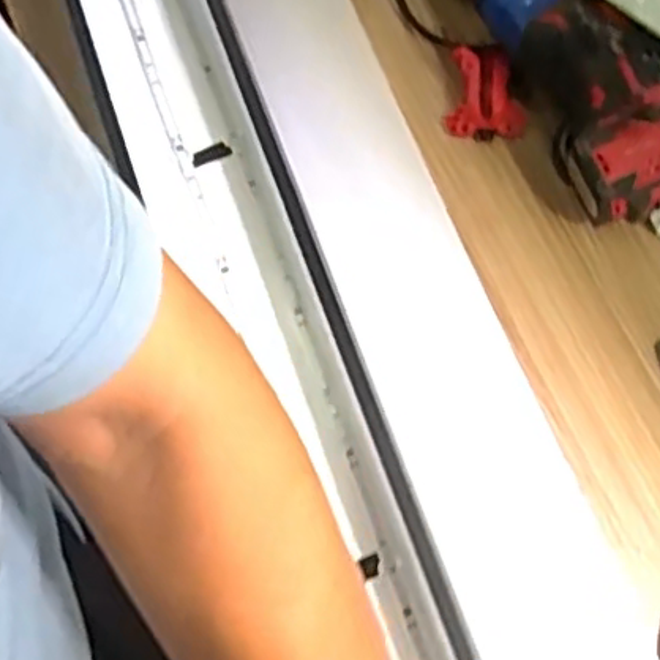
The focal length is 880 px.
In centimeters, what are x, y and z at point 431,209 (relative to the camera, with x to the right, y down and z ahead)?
(7.6, -8.9, 64.2)

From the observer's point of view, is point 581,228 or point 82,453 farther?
point 581,228

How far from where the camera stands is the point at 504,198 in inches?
24.20

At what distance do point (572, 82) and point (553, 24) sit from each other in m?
0.045

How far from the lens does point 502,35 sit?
59.1 cm

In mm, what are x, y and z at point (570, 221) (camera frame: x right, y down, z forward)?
(168, -76, 595)

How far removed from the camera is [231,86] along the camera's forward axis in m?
0.609

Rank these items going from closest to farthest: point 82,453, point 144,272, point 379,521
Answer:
point 144,272
point 82,453
point 379,521

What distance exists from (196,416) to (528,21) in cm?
39.7

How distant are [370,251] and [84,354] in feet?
1.440

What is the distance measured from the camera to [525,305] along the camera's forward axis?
0.585m

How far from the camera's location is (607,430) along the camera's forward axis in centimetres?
55.0

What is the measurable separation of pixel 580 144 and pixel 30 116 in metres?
0.383

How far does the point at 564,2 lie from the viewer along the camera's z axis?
562 mm

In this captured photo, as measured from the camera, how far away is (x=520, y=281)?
593mm

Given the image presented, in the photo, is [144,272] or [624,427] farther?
[624,427]

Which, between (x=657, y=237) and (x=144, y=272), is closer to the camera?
(x=144, y=272)

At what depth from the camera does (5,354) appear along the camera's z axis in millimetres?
242

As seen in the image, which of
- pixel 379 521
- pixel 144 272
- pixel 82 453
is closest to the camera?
pixel 144 272

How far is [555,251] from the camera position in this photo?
1.949 feet

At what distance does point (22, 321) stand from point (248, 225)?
0.393 m

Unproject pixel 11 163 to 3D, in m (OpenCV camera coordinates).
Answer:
(-0.075, -0.041, 0.226)

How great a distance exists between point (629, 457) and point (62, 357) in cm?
39.7
